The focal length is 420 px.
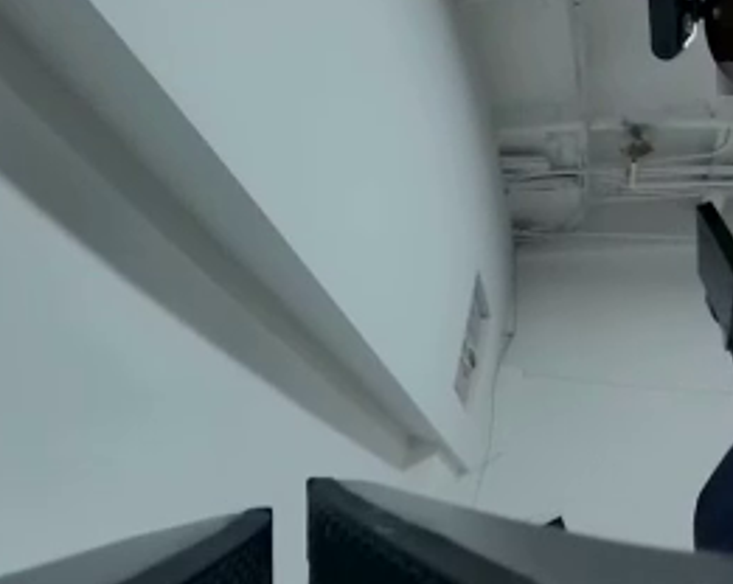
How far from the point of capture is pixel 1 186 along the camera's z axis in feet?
1.264

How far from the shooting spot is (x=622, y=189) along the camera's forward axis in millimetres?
2412

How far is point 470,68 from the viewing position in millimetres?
1777

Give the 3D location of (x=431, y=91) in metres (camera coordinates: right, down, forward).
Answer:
(0.221, -0.636, 1.285)

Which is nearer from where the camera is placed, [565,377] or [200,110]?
[200,110]

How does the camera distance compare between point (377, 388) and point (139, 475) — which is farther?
point (377, 388)

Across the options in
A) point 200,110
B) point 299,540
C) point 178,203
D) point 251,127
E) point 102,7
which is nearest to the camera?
point 102,7

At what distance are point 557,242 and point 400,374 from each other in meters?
2.241

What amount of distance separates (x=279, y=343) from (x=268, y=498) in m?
0.371

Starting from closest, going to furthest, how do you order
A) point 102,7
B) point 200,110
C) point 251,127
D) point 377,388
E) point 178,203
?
point 102,7
point 200,110
point 251,127
point 178,203
point 377,388

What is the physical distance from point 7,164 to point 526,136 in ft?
7.879

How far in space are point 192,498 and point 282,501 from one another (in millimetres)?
316

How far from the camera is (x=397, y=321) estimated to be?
1.101 m

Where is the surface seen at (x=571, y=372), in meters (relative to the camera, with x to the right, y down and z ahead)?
(1.224, 0.474, 2.466)

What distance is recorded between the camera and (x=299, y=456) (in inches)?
40.58

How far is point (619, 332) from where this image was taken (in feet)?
8.141

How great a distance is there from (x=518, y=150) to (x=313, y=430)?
2.002 m

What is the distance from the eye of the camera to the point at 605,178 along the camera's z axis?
2367mm

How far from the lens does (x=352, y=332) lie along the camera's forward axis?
0.922m

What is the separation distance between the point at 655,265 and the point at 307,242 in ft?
8.990

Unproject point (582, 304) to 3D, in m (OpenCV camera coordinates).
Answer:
(1.383, 0.086, 2.650)

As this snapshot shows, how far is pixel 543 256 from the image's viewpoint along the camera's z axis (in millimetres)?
2911
